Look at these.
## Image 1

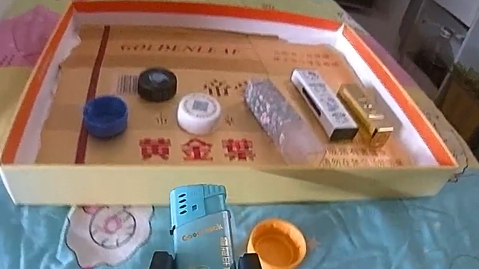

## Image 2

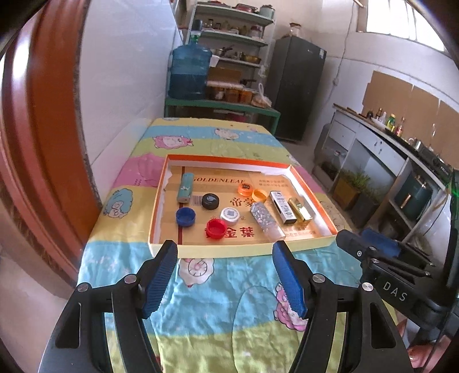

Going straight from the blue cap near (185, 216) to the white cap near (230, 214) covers 7 cm.
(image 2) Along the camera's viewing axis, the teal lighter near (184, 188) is 31 cm out.
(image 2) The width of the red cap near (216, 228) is 3 cm.
